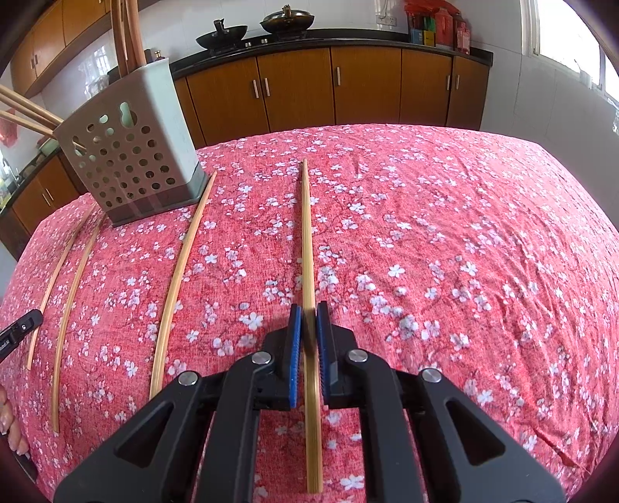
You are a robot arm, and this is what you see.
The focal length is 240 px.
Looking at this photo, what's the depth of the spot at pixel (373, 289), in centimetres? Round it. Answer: 13 centimetres from the camera.
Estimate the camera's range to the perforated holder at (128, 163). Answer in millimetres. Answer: About 156 millimetres.
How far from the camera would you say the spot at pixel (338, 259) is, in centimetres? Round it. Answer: 15 centimetres or so.
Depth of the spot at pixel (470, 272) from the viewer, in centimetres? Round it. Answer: The depth is 13 centimetres.
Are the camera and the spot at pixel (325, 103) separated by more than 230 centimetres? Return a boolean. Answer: false
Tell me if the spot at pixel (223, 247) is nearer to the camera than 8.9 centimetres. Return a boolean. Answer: false
